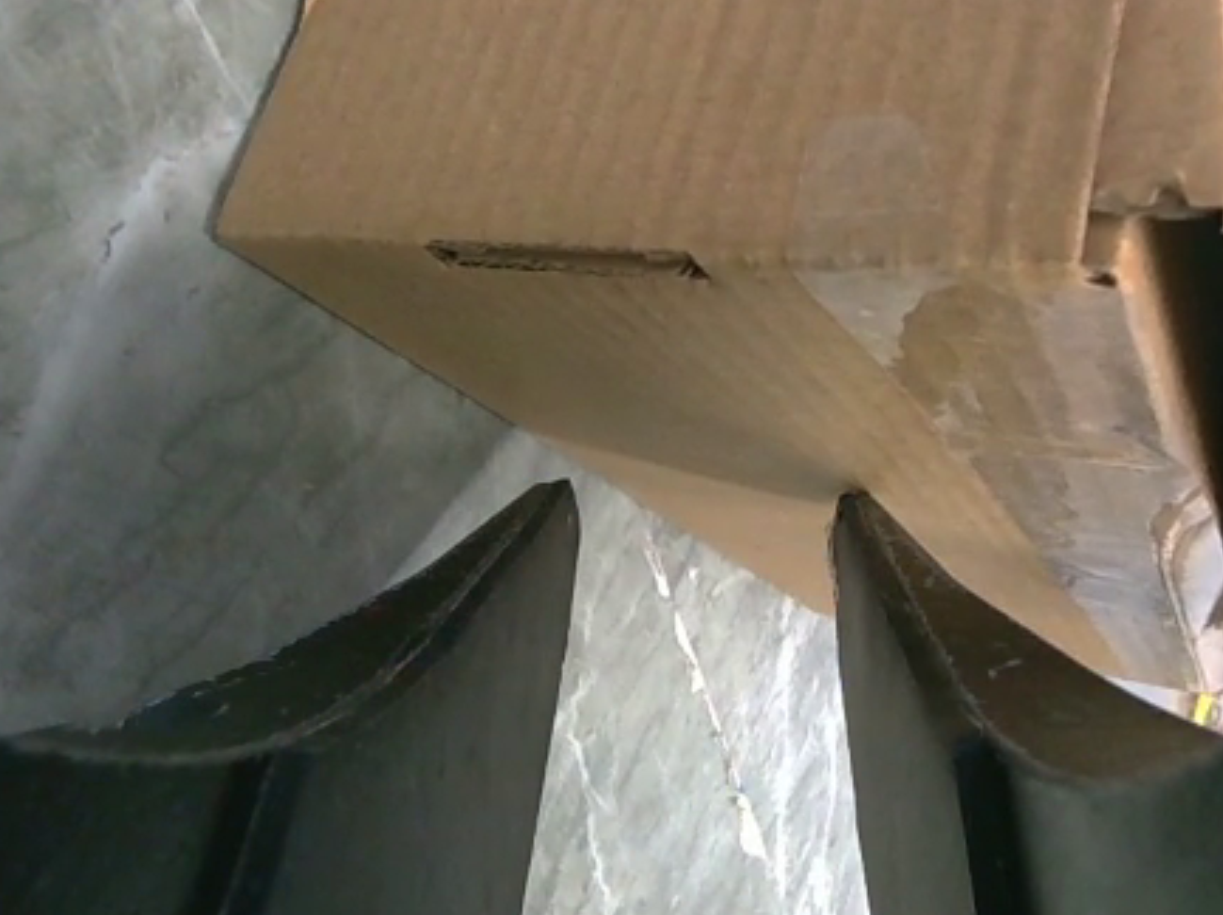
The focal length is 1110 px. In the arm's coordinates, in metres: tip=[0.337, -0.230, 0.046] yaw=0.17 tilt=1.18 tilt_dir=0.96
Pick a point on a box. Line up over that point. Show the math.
Box: pixel (778, 136)
Spot straight below the gripper: (508, 478)
Gap right in the picture ≈ -0.041 m, ignoring height (the point only appears right of the landing spot because of the viewpoint)
Gap up in the picture ≈ 0.048 m
Picture right, in the arm's axes = (cos(yaw), sin(yaw)) = (cos(0.17), sin(0.17)) = (0.986, 0.169)
Picture up, in the arm's axes = (-sin(yaw), cos(yaw)) = (-0.169, 0.986)
Move = gap right × picture right + gap up × picture up = -0.041 × (0.986, 0.169) + 0.048 × (-0.169, 0.986) = (-0.049, 0.040) m
Goal = tip + move = (0.337, -0.230) + (-0.049, 0.040) = (0.288, -0.190) m
Distance to move = √((-0.049)² + 0.040²) = 0.063 m
Already lined up (within 0.02 m)? 0.063 ≥ 0.02, so no
